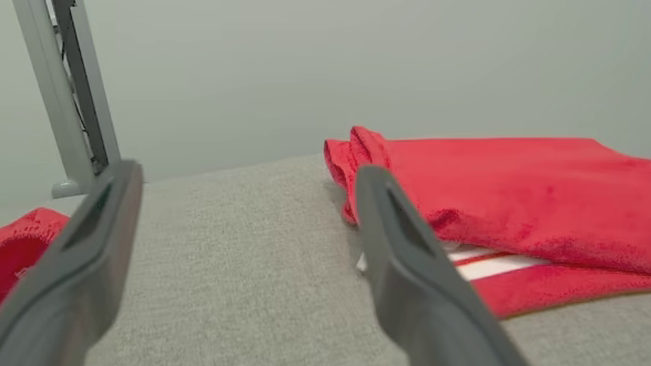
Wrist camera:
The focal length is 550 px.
| sensor-to-surface at column 278, row 129 distance (inches) | 30.0 |
| closest between the surface at column 52, row 128 and the surface at column 532, row 99 | surface at column 52, row 128 |
| camera-to-surface at column 49, row 87 distance (inches) | 25.8 |
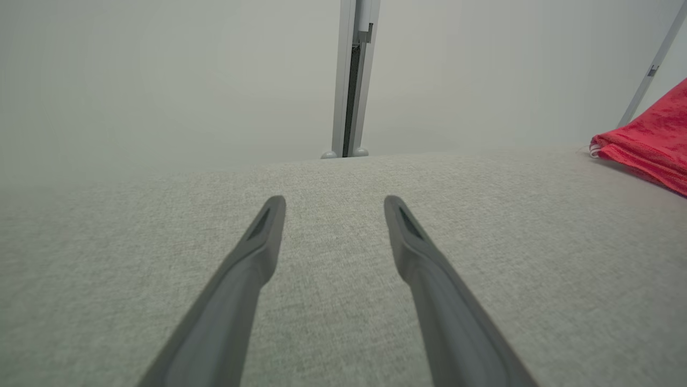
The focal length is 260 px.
| sensor-to-surface at column 419, row 167 distance (inches) | 10.5 |
| closest between the surface at column 71, row 194 and the surface at column 268, row 232 | surface at column 268, row 232 |
| camera-to-surface at column 244, row 278 distance (inches) | 2.7 |
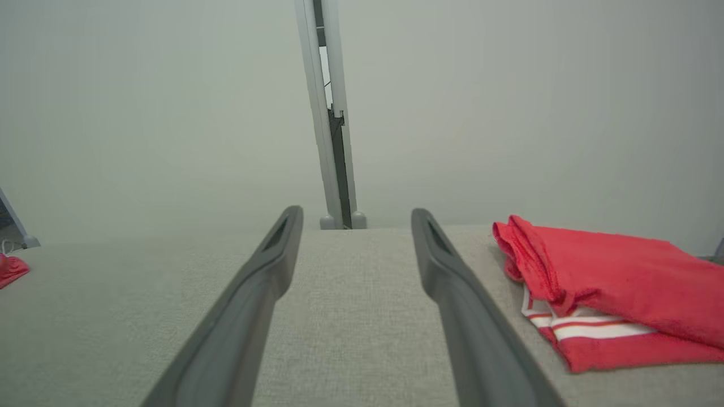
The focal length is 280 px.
| sensor-to-surface at column 449, row 251 distance (inches) | 3.4 |
| closest between the surface at column 549, row 288 and the surface at column 338, row 31 | surface at column 549, row 288 |
| camera-to-surface at column 99, row 210 distance (inches) | 30.8 |
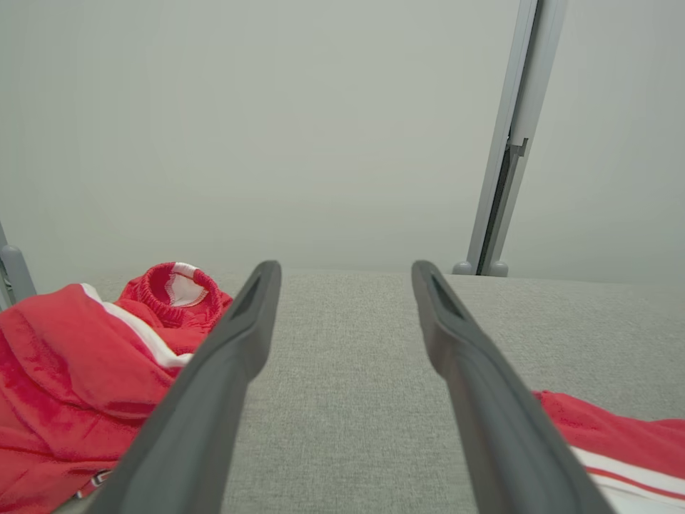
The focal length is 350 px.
| sensor-to-surface at column 250, row 330 distance (inches) | 3.2 |
| closest between the surface at column 155, row 145 and the surface at column 322, row 298 | surface at column 322, row 298 |
| camera-to-surface at column 311, row 83 distance (inches) | 23.8 |
